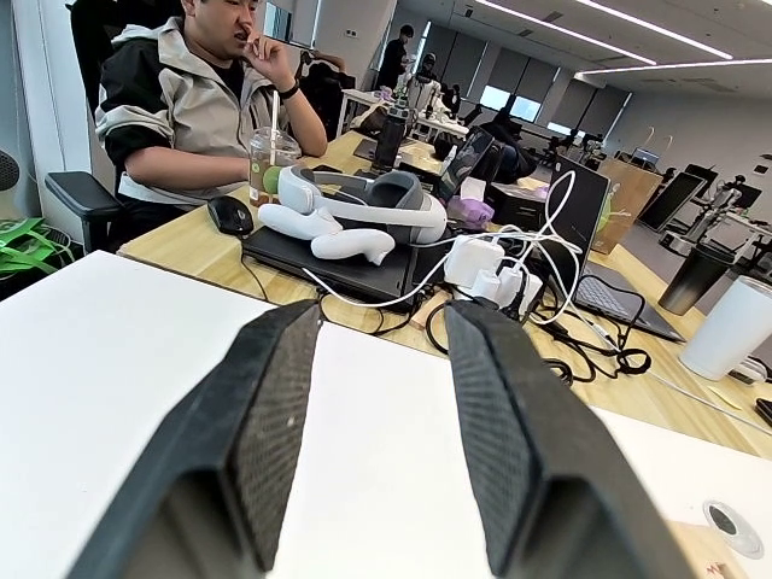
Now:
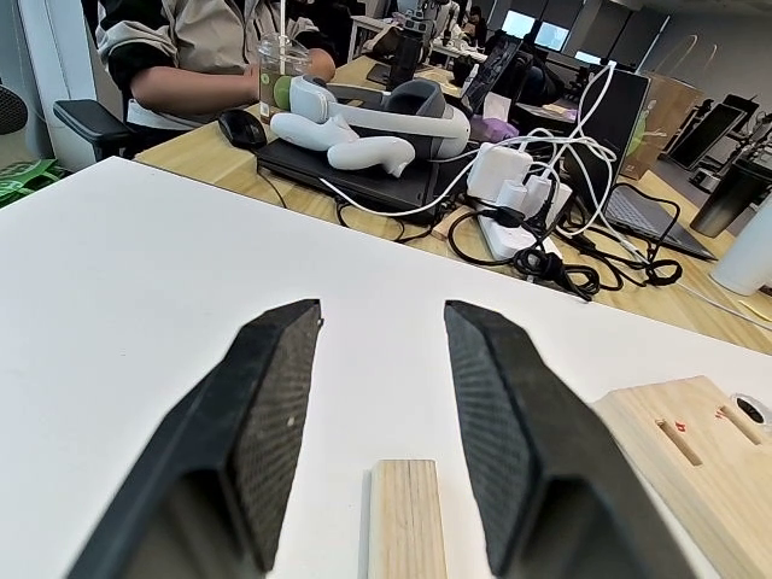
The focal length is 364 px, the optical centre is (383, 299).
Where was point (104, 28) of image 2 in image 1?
[104, 110]
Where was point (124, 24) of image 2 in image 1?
[124, 108]
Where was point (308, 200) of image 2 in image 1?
[290, 289]
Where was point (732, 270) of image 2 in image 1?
[701, 355]
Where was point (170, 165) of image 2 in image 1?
[155, 256]
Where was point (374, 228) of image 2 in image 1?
[353, 319]
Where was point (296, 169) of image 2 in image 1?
[279, 259]
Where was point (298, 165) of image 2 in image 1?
[282, 255]
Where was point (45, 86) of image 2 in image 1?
[40, 152]
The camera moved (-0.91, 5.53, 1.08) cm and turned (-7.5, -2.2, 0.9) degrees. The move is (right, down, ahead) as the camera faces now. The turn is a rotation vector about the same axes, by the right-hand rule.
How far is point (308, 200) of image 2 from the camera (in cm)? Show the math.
In image 1: (290, 289)
Lens distortion: small
Corrected for the turn = (290, 289) rotated by (7.5, 2.2, -0.9) degrees = (303, 243)
Parallax in y = 243 - 200 = 43 px
Pixels from centre = 243 - 299 = -56 px
Depth = (focal length · move down - pixels from centre · move ahead) / parallax = (364 · 5.53 - (-56) · 1.08) / 43 = (2012.92 - (-60.48)) / 43 = 2073.4 / 43 = 48.2 cm
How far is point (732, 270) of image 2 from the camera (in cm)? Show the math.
In image 1: (701, 355)
Lens distortion: small
Corrected for the turn = (701, 355) rotated by (7.5, 2.2, -0.9) degrees = (723, 303)
Parallax in y = 303 - 270 = 33 px
Pixels from centre = 303 - 299 = 4 px
Depth = (focal length · move down - pixels from centre · move ahead) / parallax = (364 · 5.53 - 4 · 1.08) / 33 = (2012.92 - 4.32) / 33 = 2008.6 / 33 = 60.9 cm
